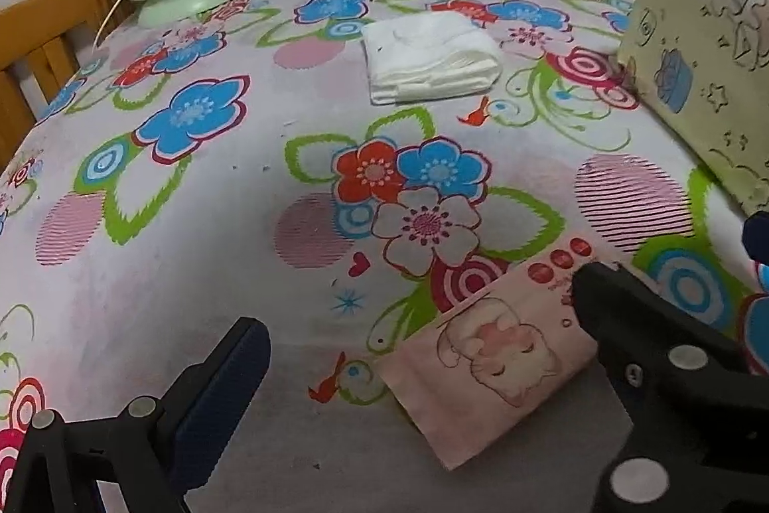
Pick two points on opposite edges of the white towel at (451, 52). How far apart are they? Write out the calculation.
Actual span: about 7.3 cm
Endpoints: (367, 63), (498, 47)
Apparent span = sqrt((498 - 367)^2 + (63 - 47)^2) = 132 px
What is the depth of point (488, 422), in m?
0.100
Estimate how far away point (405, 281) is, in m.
0.139
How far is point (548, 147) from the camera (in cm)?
18.9
